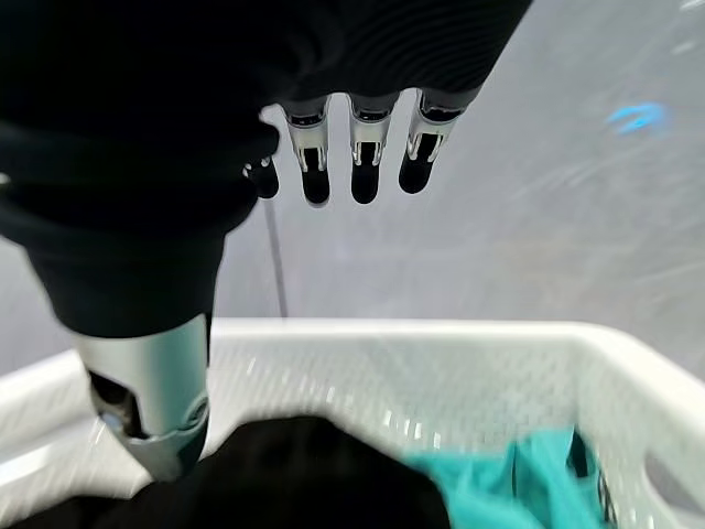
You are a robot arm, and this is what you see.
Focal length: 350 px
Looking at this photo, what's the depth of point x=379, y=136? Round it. 16 cm.
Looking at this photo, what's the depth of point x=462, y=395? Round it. 27 cm.
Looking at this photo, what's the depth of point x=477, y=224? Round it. 37 cm.
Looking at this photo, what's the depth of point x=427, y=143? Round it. 15 cm.
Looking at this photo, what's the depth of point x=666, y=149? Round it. 27 cm.
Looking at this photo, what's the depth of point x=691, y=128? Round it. 26 cm.
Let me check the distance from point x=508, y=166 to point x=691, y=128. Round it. 13 cm.
